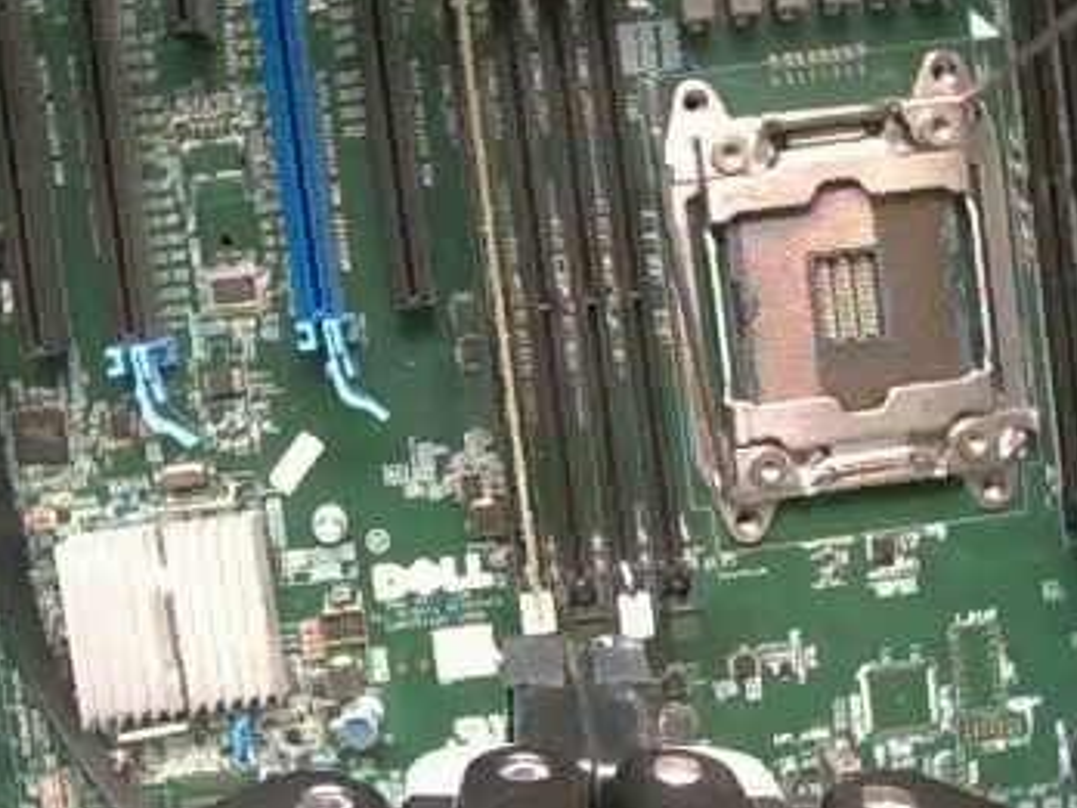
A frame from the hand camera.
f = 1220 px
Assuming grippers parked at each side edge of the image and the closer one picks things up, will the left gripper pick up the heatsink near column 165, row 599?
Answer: Yes.
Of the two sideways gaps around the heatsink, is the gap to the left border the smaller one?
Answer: Yes.
